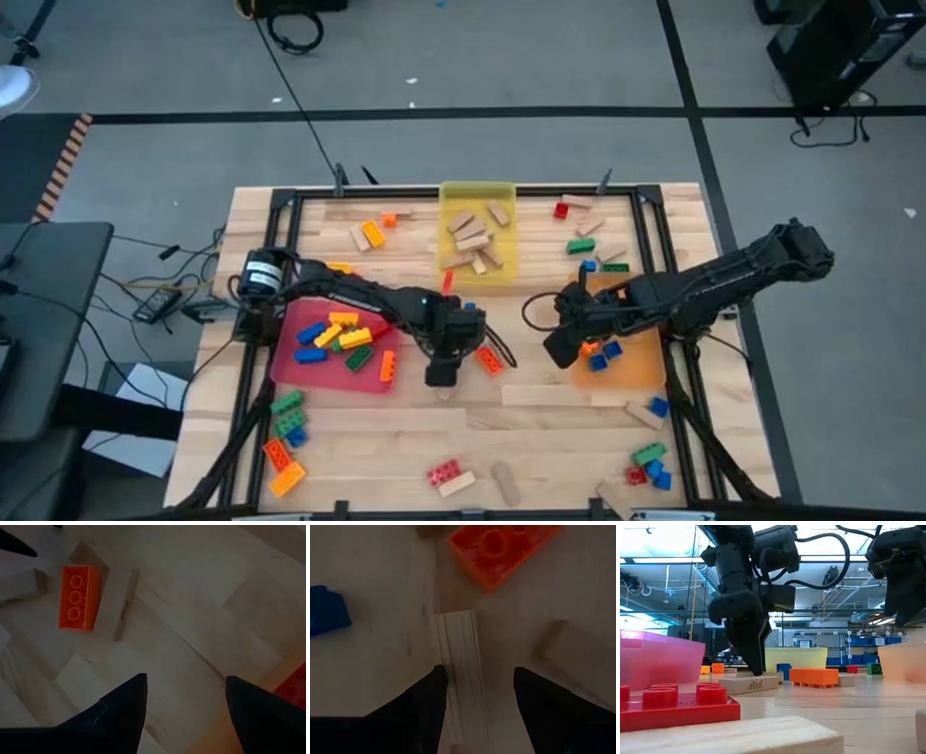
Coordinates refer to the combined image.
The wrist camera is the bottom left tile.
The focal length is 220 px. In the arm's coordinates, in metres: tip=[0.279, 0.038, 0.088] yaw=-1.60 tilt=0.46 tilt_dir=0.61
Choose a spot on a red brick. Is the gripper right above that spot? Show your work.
Red brick: at (305, 687)
Where the gripper would land: (209, 664)
Offset right in the picture ≈ 0.073 m
Offset up in the picture ≈ -0.014 m
Picture right, in the arm's axes = (cos(yaw), sin(yaw)) = (cos(-1.60), sin(-1.60)) = (-0.029, -1.000)
Picture up, in the arm's axes = (-sin(yaw), cos(yaw)) = (1.000, -0.029)
Move = offset right * picture right + offset up * picture up = 0.073 * (-0.029, -1.000) + (-0.014) * (1.000, -0.029) = (-0.016, -0.073) m
Goal = tip + move = (0.279, 0.038) + (-0.016, -0.073) = (0.263, -0.035) m
Distance to move = sqrt((-0.016)^2 + (-0.073)^2) = 0.075 m
Lined up (within 0.02 m)? 0.075 >= 0.02, so no
